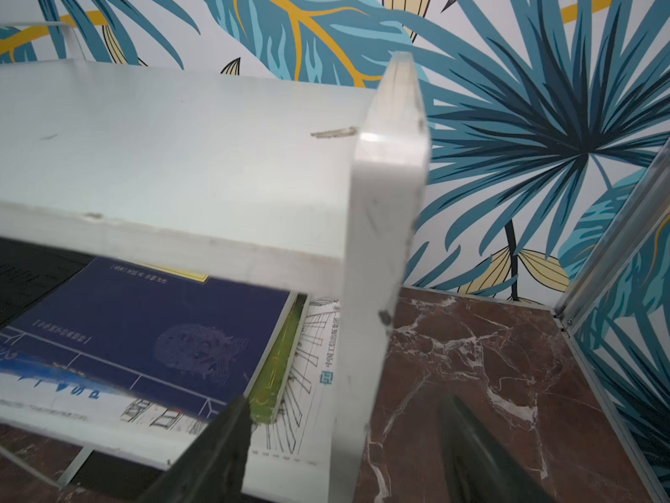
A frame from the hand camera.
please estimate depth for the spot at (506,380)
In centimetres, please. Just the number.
42.0

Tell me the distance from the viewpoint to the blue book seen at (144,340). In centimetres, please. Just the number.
20.7

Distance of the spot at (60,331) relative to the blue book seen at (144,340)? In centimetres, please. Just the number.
6.2

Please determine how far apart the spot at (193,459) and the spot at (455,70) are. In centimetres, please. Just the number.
46.3

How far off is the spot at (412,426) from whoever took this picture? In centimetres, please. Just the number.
36.8

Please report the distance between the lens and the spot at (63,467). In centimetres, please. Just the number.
32.5

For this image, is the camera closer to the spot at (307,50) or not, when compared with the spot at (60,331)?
No

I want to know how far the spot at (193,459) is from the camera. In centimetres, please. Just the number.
6.8

